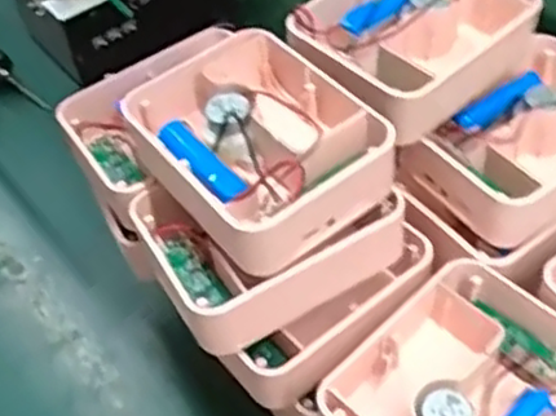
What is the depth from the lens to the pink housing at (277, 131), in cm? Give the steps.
Opposite edges: (182, 62), (343, 229)
Physical span parallel to the image plane: about 12.4 cm
Apparent span = sqrt((343 - 182)^2 + (229 - 62)^2) = 232 px
Focal length: about 820 px
Distance from the camera = focal length * physical span / apparent span = 820 * 12.4 / 232 = 43.8 cm
